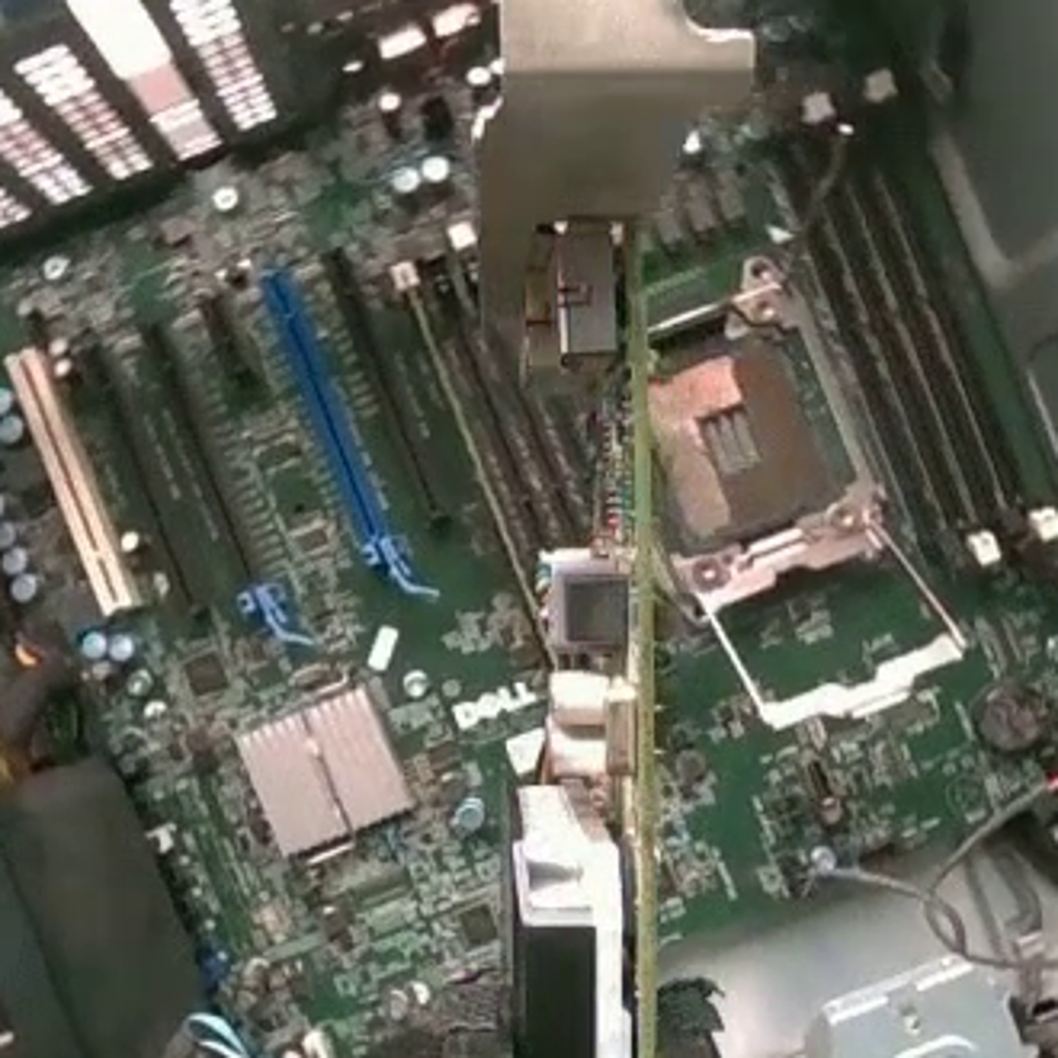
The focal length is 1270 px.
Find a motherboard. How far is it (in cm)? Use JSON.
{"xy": [296, 511], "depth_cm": 40.0}
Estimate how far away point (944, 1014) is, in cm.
32.3
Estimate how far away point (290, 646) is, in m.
0.402
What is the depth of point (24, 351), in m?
0.400
